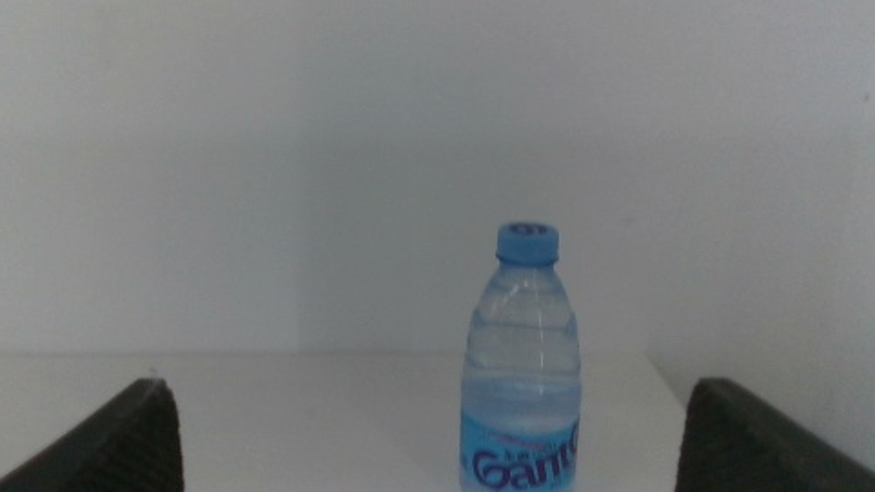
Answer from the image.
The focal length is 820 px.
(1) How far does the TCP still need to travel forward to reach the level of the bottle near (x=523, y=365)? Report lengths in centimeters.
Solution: Roughly 27.1 cm.
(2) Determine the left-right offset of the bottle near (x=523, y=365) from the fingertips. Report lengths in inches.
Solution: I'd say 2.5 in to the right.
